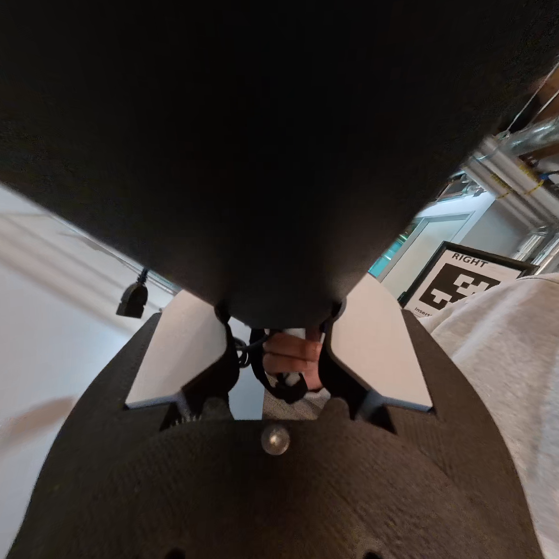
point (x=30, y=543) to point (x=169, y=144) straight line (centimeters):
7.2
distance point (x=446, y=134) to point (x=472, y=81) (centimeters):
0.6
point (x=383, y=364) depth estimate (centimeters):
7.1
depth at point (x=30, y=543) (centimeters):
4.0
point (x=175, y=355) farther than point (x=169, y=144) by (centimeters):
3.5
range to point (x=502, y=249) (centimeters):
271.1
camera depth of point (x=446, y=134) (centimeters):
3.4
